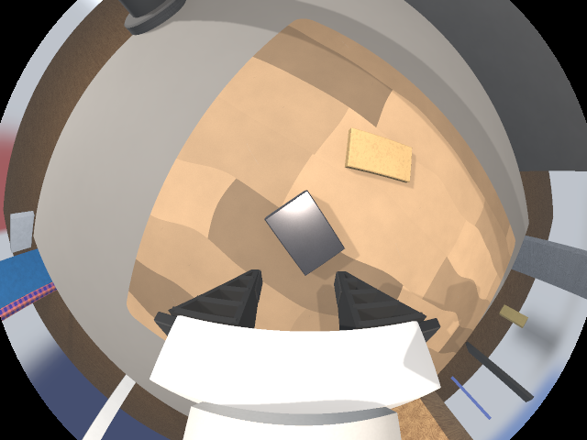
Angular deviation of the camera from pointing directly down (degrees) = 8
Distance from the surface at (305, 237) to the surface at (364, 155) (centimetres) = 8
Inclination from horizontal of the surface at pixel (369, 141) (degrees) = 0
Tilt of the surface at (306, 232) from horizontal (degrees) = 0
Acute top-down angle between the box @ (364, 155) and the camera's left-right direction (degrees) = 8
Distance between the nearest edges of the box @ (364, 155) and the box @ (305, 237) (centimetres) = 4
